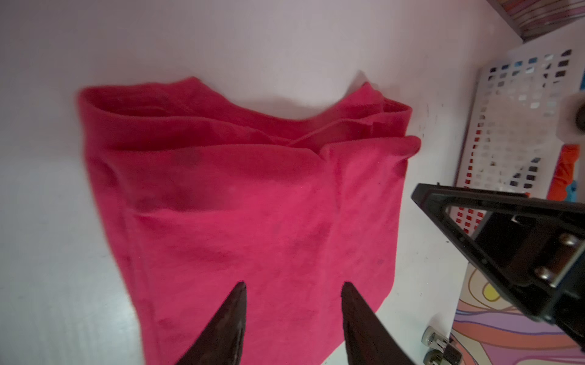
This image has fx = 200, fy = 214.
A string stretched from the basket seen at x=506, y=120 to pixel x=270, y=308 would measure 38 centimetres.
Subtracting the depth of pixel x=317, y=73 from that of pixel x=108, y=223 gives -5 centimetres.
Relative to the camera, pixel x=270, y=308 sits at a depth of 17 centimetres.
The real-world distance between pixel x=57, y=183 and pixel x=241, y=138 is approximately 10 centimetres.
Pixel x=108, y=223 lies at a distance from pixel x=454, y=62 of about 41 centimetres.
